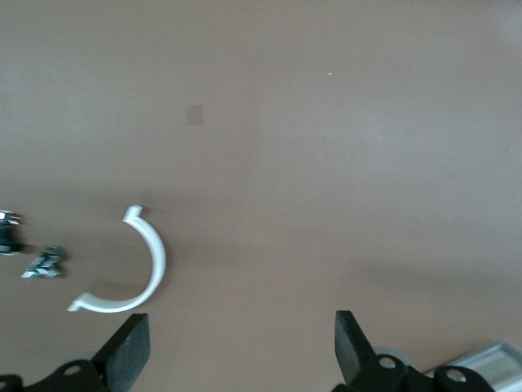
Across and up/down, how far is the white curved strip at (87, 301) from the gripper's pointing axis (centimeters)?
Move 27.0cm to the left and 12.9cm down.
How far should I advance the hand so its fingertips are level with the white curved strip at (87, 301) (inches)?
12.7in or so.
